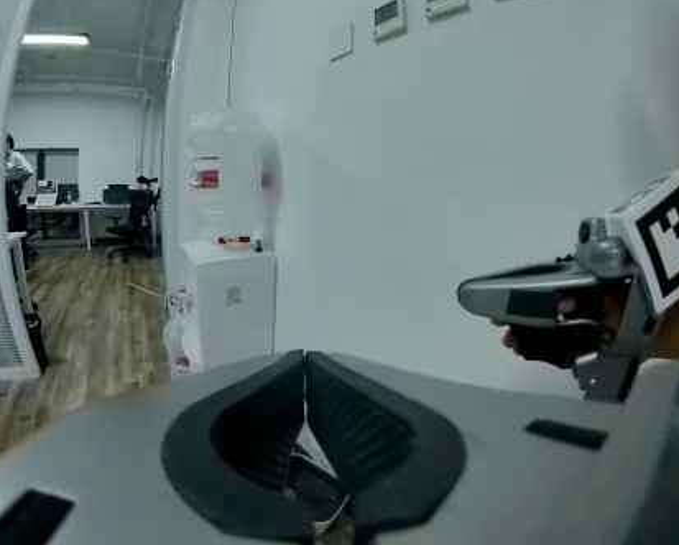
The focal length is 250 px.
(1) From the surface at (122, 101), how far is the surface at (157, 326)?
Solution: roughly 426.2 cm
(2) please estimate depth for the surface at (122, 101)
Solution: It's roughly 268.2 cm from the lens.
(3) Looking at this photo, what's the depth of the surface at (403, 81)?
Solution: About 41.6 cm.
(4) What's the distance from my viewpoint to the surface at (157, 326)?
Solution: 164.4 cm from the camera.
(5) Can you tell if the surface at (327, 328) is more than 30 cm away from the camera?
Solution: yes
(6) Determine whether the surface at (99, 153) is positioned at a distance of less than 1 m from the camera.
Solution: no
